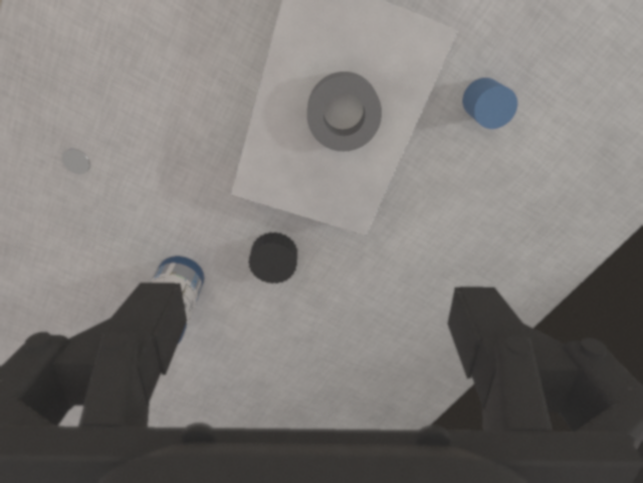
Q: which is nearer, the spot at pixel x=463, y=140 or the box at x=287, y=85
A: The box at x=287, y=85
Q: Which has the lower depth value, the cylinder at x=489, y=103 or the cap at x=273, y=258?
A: The cylinder
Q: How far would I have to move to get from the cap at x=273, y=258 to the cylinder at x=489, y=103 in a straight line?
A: About 24.1 centimeters
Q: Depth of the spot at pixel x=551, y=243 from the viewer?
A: About 47.1 centimeters
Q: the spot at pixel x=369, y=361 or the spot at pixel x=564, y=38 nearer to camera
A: The spot at pixel x=564, y=38
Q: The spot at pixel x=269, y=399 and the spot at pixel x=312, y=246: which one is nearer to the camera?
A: The spot at pixel x=312, y=246
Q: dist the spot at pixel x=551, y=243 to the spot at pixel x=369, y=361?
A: About 24.8 centimeters
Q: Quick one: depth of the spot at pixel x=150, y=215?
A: About 45.4 centimeters
